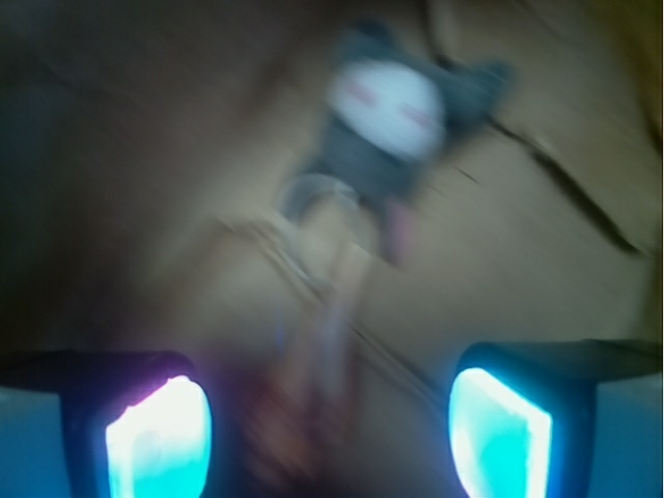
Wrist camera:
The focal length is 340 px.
**Question:** Say the depth of the point at (505,326).
**Answer:** 12.3 centimetres

**Question:** So how far away from us is the point at (513,191) in this picture?
**Answer:** 13.1 centimetres

**Question:** How far is the point at (563,231) from where the picture was taken?
**Answer:** 12.8 centimetres

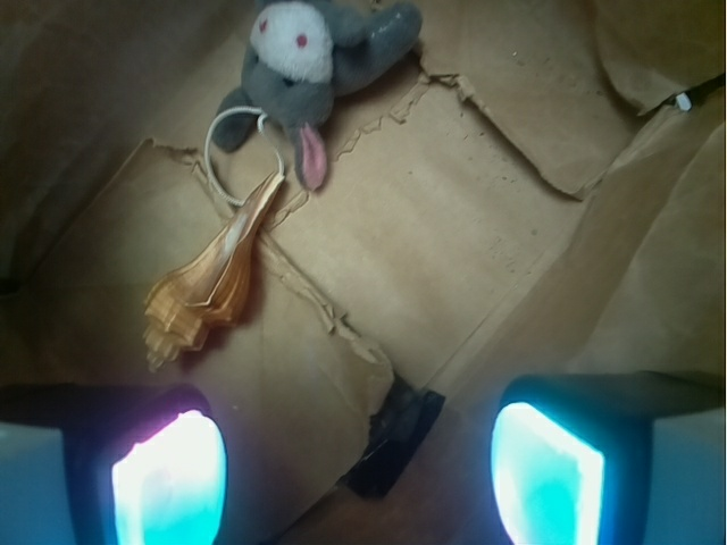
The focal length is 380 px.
**Question:** Say the depth of the point at (231,224).
**Answer:** 15.2 centimetres

**Question:** So how far away from us is the point at (560,97) in this picture?
**Answer:** 15.4 centimetres

**Question:** How far is the point at (277,362) from where the picture was taken?
**Answer:** 15.6 centimetres

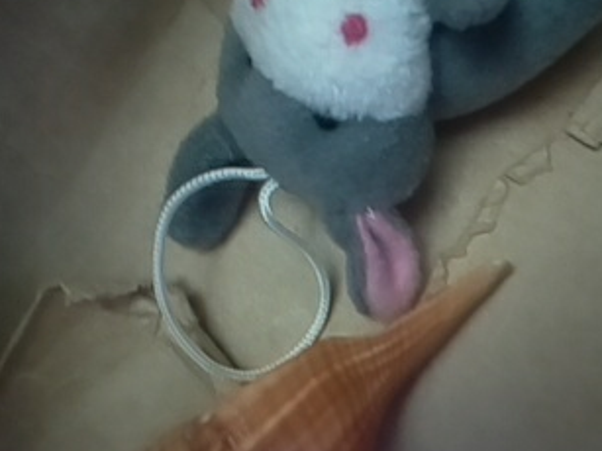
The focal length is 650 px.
**Question:** Say the depth of the point at (418,36).
**Answer:** 9.2 centimetres

**Question:** So how far away from us is the point at (557,36) in this picture?
**Answer:** 10.0 centimetres

**Question:** How far is the point at (344,326) from where the picture was taken?
**Answer:** 12.3 centimetres

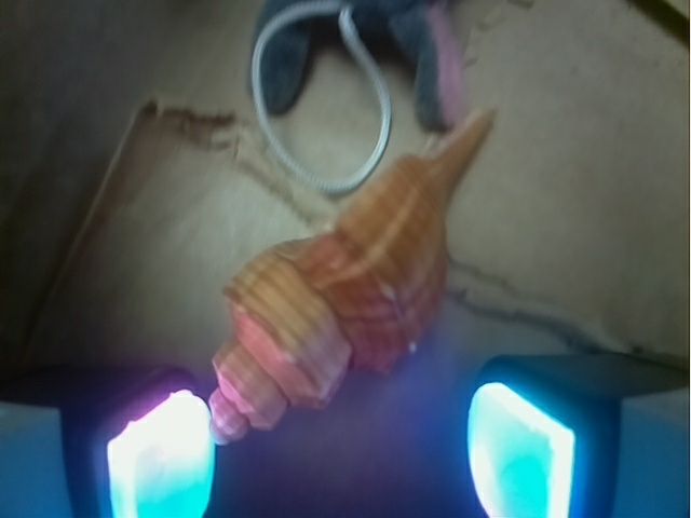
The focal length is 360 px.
**Question:** Say the depth of the point at (204,200).
**Answer:** 9.0 centimetres

**Question:** So how far away from us is the point at (269,60) in this picture?
**Answer:** 8.1 centimetres

**Question:** How far is the point at (229,50) from where the picture was taken?
**Answer:** 9.4 centimetres

